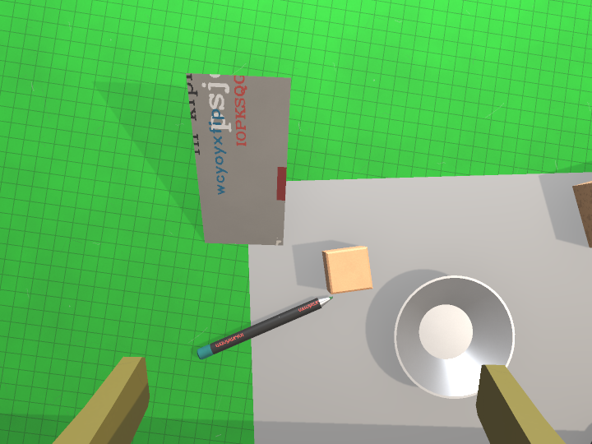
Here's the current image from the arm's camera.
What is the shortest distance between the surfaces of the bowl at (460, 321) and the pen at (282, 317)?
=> 48 mm.
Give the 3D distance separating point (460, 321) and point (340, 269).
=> 105 mm.
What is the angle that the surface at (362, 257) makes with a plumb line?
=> 89 deg.
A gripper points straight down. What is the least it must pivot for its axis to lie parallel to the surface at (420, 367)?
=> 50 deg.
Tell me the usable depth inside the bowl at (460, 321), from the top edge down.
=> 18 mm.
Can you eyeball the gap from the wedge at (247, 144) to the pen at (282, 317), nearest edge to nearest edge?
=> 46 mm.
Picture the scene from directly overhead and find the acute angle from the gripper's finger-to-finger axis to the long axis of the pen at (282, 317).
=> 24 deg.
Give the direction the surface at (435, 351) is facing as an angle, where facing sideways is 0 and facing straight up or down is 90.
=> 89 deg.
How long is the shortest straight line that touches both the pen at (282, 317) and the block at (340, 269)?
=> 5 mm.
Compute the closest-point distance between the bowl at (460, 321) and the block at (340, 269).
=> 26 mm.
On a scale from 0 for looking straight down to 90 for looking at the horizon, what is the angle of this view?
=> 3 deg.
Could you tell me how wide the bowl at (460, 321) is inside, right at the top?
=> 84 mm.
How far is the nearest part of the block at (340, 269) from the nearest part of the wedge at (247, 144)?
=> 29 mm.
